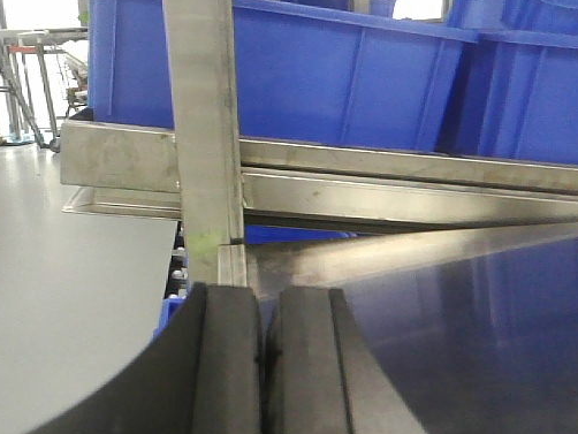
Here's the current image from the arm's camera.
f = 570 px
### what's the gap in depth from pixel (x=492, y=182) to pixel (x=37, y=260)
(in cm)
150.0 centimetres

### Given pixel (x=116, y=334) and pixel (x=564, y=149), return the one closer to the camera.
pixel (x=564, y=149)

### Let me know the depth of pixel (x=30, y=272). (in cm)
205.0 centimetres

